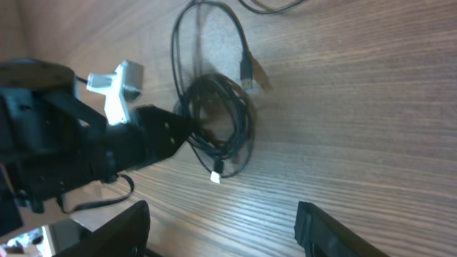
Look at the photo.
* **forward distance from the jaw tips along the tool axis to the coil at column 217, row 122:** 229mm
* **the coil at column 217, row 122 left-right relation to gripper:** left
